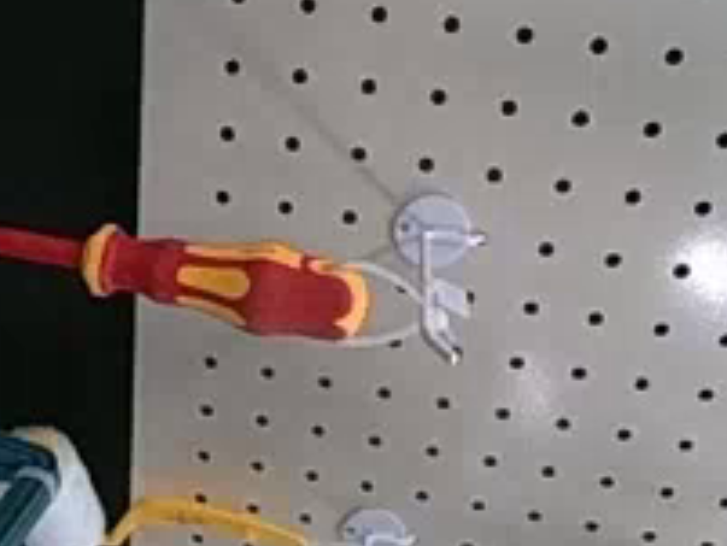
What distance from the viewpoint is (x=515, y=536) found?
413 mm

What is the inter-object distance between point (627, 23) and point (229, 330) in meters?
0.219

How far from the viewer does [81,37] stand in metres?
0.338

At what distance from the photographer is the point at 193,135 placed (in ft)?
1.117

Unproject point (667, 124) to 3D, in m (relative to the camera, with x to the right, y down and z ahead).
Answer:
(0.121, -0.060, 0.323)

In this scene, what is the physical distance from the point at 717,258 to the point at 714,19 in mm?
99

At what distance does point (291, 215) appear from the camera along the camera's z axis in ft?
1.153

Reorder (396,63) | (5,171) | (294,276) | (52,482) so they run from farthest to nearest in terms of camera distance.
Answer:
1. (5,171)
2. (396,63)
3. (52,482)
4. (294,276)

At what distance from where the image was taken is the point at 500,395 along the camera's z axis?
38.0 centimetres

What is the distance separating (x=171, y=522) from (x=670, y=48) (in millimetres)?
320

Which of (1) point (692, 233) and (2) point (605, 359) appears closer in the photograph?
(1) point (692, 233)

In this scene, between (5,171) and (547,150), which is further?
(5,171)

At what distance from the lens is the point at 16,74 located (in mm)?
346

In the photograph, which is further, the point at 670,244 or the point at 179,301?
the point at 670,244

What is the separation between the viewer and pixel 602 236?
13.54 inches

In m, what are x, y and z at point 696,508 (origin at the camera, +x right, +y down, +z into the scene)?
(0.163, 0.116, 0.397)

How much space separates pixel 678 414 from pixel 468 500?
0.110 metres

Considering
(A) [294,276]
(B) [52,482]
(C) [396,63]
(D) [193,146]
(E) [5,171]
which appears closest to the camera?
(A) [294,276]

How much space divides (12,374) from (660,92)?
34.5 centimetres

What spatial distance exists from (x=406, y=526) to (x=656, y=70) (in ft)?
0.831

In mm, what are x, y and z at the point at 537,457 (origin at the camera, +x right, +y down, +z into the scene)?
(84, 91, 392)

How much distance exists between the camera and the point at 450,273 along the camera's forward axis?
0.356m

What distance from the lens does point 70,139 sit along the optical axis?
0.357 meters
